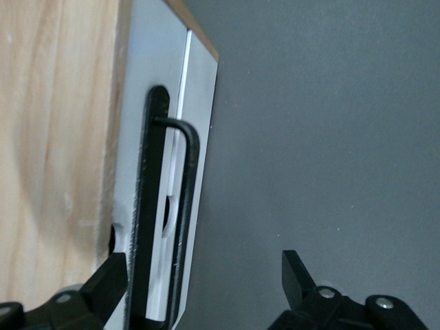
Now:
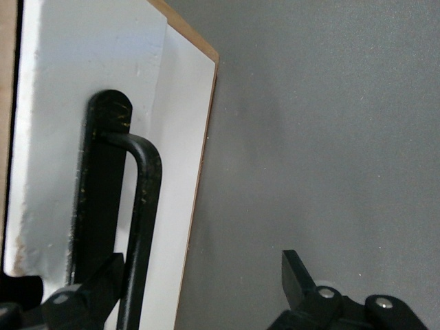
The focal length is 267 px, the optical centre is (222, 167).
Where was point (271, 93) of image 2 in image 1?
[264, 88]
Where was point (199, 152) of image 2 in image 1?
[205, 139]
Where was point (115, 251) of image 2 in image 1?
[157, 214]
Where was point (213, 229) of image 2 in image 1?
[217, 205]
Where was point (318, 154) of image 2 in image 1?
[303, 137]
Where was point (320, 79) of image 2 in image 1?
[303, 77]
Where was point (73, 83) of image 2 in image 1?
[142, 79]
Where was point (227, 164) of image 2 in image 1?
[228, 149]
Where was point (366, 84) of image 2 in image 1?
[339, 81]
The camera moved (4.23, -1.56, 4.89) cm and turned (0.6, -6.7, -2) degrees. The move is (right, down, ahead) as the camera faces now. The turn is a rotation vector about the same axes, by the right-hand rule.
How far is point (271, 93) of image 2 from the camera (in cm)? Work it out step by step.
Same point in image 1: (264, 88)
Lens distortion: small
Corrected for the turn = (264, 88) rotated by (-0.6, 6.7, 2) degrees = (299, 91)
Disparity in x = 299 - 271 = 28 px
Pixels from centre = 299 - 222 = 77 px
Depth = (focal length * move right - pixels from centre * move ahead) / disparity = (267 * 4.23 - 77 * 4.89) / 28 = (1129.41 - 376.53) / 28 = 752.88 / 28 = 26.9 cm
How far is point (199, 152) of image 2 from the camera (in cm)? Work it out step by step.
Same point in image 1: (205, 139)
Lens distortion: small
Corrected for the turn = (205, 139) rotated by (-0.6, 6.7, 2) degrees = (237, 142)
Disparity in x = 237 - 199 = 38 px
Pixels from centre = 237 - 222 = 15 px
Depth = (focal length * move right - pixels from centre * move ahead) / disparity = (267 * 4.23 - 15 * 4.89) / 38 = (1129.41 - 73.35) / 38 = 1056.06 / 38 = 27.8 cm
